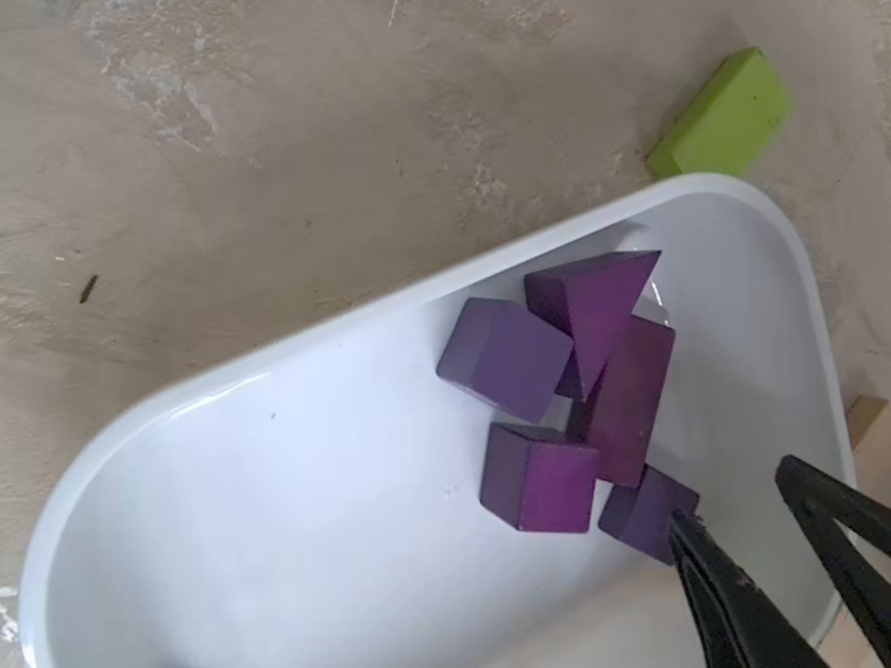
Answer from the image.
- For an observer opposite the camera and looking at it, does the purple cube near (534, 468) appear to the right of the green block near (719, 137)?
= yes
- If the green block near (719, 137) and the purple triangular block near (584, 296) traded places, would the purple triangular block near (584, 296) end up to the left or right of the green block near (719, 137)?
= right
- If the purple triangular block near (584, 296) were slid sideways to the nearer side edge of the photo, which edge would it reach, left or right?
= right
